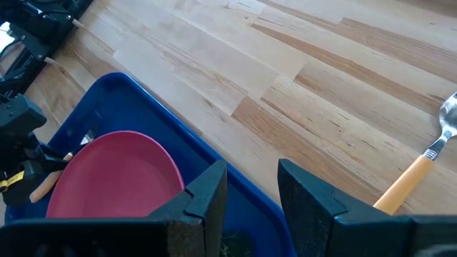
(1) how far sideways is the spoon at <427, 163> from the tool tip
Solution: 7.7 in right
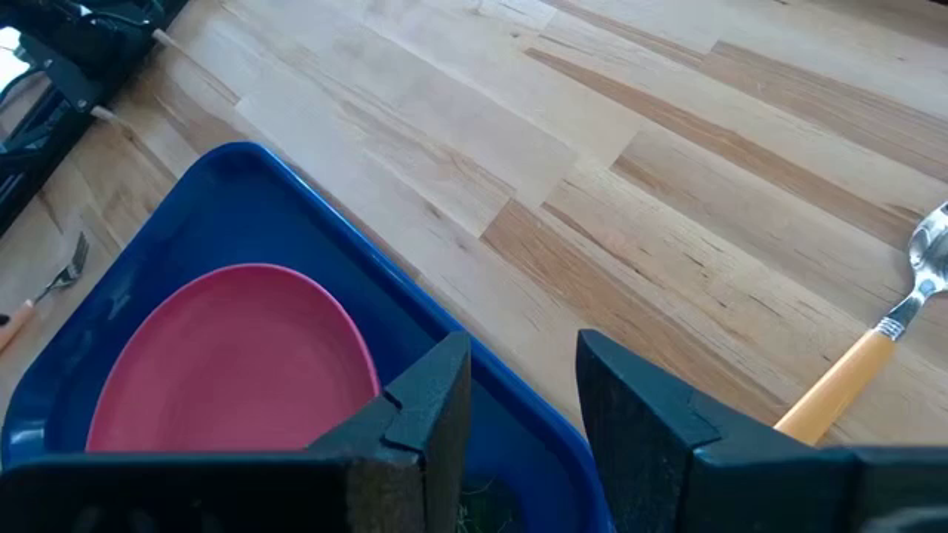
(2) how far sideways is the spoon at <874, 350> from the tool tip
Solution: 7.6 in right
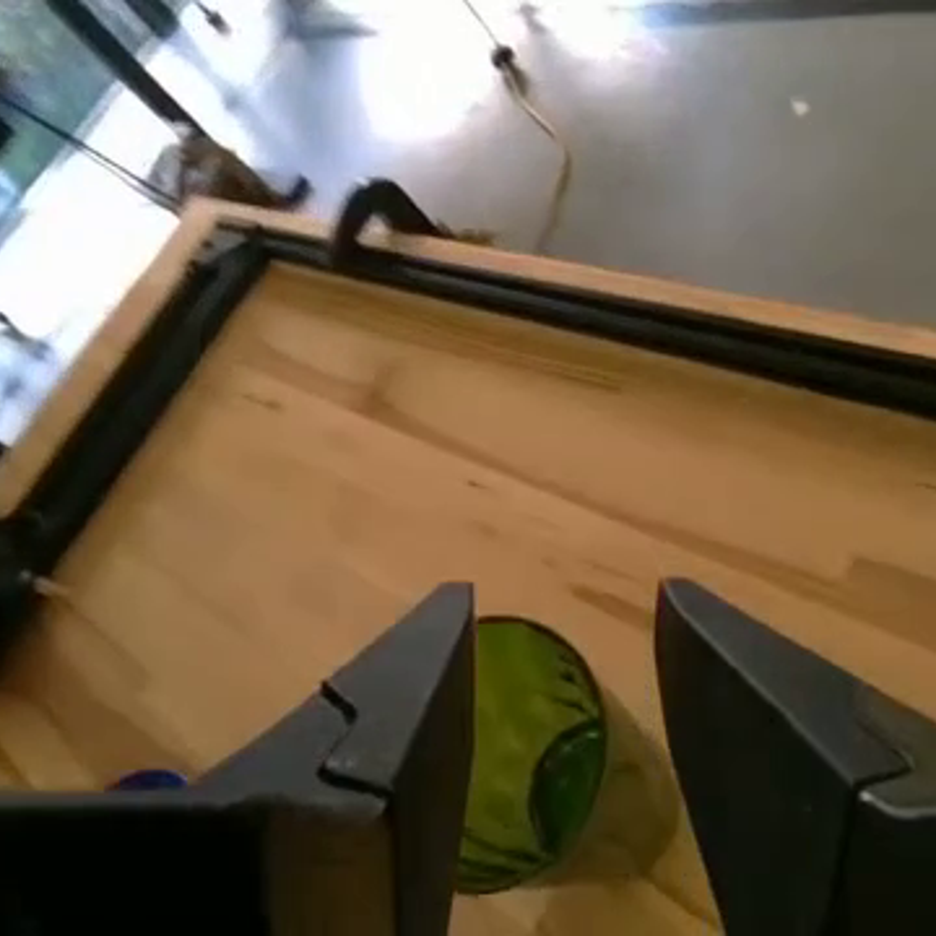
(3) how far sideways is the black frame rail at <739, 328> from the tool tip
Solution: 4.4 in right
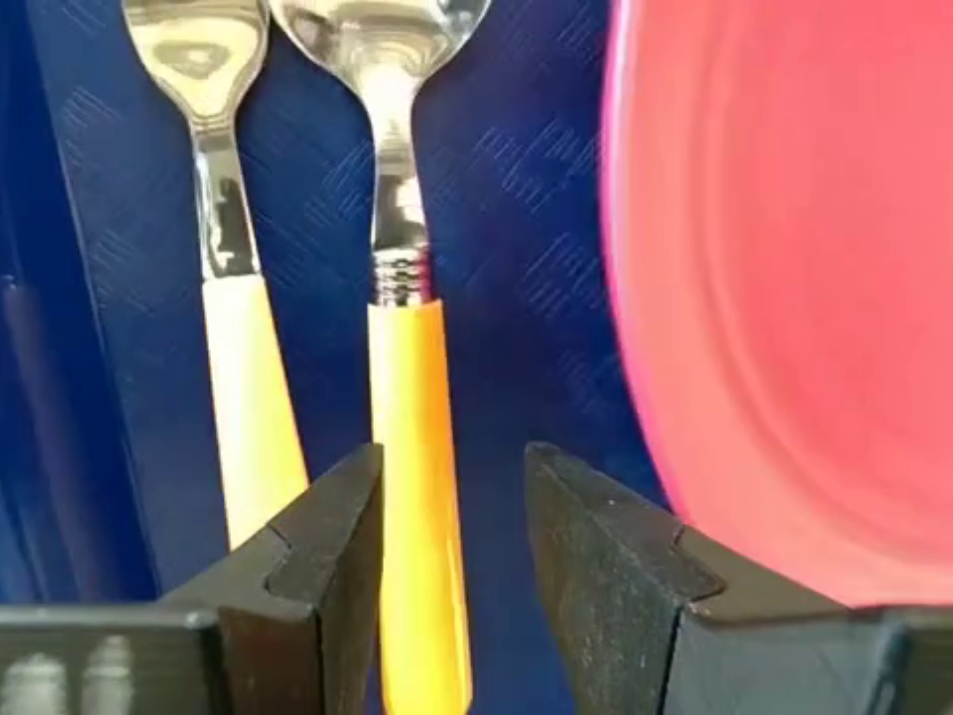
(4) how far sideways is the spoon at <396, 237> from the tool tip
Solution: 0.5 in left
